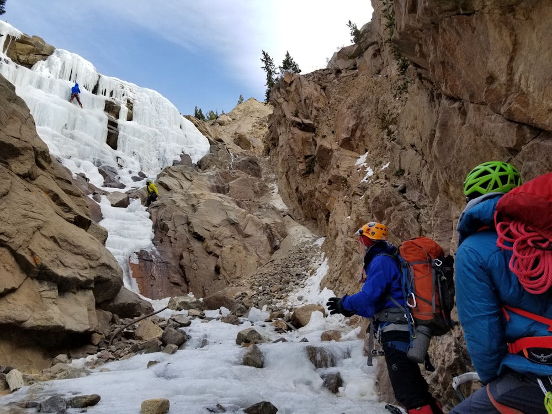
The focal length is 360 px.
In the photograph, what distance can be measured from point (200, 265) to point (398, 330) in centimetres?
1292

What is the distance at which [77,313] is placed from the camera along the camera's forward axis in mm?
7973

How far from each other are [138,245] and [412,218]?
11.7 m

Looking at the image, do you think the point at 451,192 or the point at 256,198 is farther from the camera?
the point at 256,198

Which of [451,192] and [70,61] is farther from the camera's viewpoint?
[70,61]

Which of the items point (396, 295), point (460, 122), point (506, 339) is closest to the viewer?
point (506, 339)

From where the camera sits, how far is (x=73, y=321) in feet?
25.3

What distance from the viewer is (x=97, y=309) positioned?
9406 mm

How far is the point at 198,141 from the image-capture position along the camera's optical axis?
105ft

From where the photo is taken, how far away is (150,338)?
835cm

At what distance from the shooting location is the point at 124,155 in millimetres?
26578

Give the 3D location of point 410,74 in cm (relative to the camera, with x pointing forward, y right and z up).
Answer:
(807, 299, 294)

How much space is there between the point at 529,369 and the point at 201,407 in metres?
3.98

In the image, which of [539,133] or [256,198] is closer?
[539,133]

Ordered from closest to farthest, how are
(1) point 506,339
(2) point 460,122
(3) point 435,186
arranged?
(1) point 506,339, (2) point 460,122, (3) point 435,186

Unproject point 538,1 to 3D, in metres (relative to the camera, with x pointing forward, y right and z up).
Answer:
(3.70, 2.68, 2.09)

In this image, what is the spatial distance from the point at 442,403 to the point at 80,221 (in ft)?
33.1

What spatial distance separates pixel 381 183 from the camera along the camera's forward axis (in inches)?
412

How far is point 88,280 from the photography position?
28.6 feet

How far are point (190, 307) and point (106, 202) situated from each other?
402 inches

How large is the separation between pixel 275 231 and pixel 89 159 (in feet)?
46.5

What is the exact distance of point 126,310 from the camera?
400 inches

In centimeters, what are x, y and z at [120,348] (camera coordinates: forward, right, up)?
(797, -342, -311)
